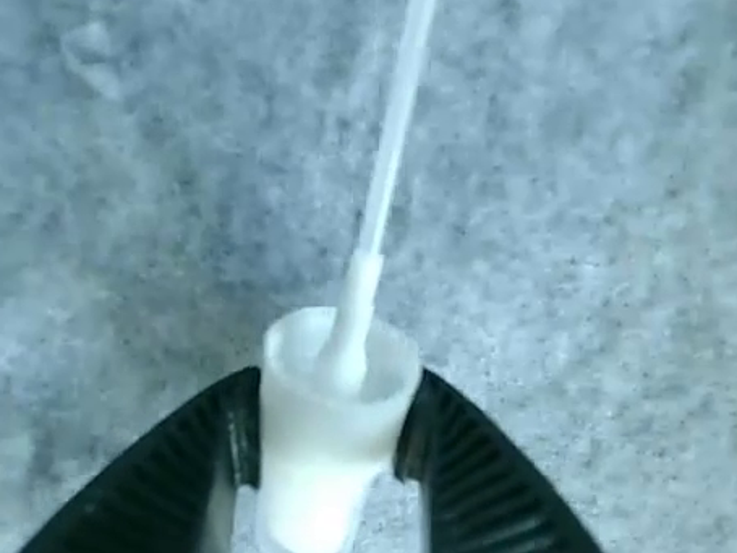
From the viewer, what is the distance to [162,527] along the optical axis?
8.7 cm

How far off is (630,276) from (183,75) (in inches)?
4.05

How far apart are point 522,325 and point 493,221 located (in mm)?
26

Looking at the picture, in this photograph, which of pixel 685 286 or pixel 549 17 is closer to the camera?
pixel 549 17

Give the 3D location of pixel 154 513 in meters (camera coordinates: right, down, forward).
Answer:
(-0.026, 0.029, 0.089)

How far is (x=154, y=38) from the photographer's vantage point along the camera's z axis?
111 millimetres

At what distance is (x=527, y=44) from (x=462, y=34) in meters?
0.013

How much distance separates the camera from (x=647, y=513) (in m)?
0.192

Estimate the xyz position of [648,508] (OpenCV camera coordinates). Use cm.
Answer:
(7.1, 5.9, 19.1)

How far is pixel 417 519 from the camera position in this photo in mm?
166

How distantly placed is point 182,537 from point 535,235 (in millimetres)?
92

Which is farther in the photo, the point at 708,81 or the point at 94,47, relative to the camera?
the point at 708,81

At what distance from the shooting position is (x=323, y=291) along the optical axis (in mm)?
137

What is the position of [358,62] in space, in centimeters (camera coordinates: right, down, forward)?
(-0.2, -3.6, 12.3)

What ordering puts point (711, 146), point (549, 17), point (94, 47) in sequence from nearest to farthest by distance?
point (94, 47), point (549, 17), point (711, 146)

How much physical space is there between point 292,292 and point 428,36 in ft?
0.170

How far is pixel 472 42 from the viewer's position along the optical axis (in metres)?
0.129

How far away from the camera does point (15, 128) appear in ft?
0.359

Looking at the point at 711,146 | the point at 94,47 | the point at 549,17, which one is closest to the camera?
the point at 94,47

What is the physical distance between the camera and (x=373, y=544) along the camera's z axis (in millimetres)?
165

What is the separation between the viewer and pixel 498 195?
0.467 feet

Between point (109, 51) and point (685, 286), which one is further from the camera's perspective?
point (685, 286)
